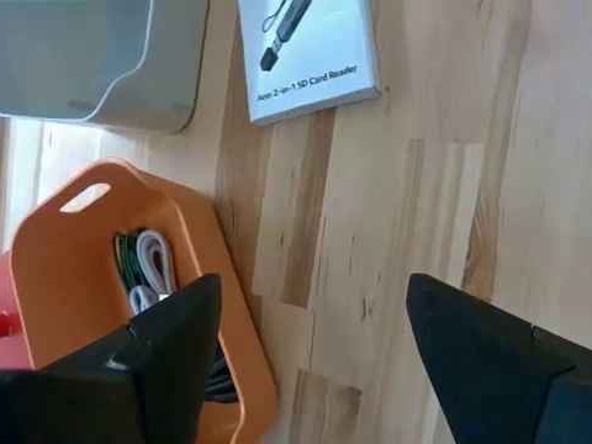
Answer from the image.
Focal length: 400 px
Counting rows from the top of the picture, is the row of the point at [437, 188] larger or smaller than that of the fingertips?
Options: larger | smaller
smaller
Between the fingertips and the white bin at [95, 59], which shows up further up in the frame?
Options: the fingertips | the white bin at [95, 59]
the white bin at [95, 59]
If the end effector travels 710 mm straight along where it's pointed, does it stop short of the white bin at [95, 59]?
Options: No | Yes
No
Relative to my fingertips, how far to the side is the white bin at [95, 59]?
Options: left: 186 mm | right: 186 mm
left: 186 mm
